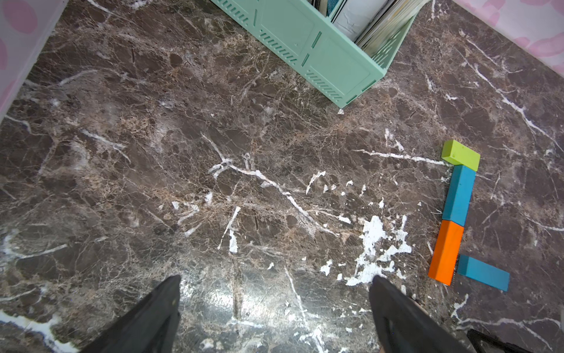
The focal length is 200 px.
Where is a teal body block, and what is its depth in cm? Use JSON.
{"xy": [459, 195], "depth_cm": 31.8}
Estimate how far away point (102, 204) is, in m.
0.23
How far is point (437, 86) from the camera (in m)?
0.34
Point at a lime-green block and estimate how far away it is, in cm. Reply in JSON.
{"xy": [459, 155], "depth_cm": 32.4}
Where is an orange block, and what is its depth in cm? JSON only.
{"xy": [447, 246], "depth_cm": 30.5}
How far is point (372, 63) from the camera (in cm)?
21.3
